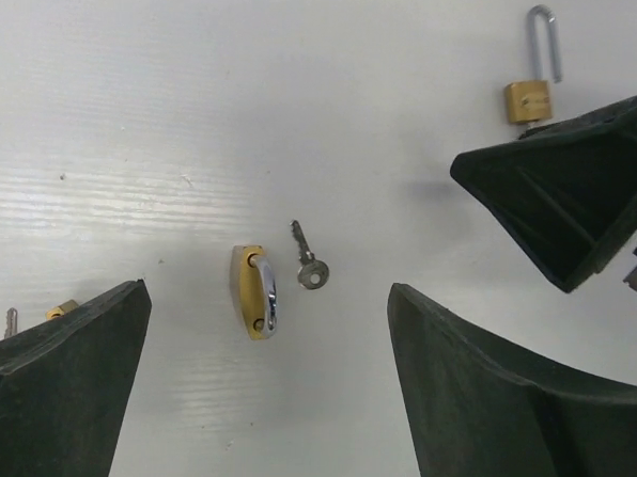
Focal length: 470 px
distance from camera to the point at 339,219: 29 centimetres
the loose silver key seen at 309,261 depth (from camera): 28 centimetres
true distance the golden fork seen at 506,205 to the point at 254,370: not found
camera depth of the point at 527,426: 7 centimetres
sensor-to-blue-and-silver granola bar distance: blue-and-silver granola bar not found
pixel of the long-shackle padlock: 530,95
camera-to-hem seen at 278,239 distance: no hem visible
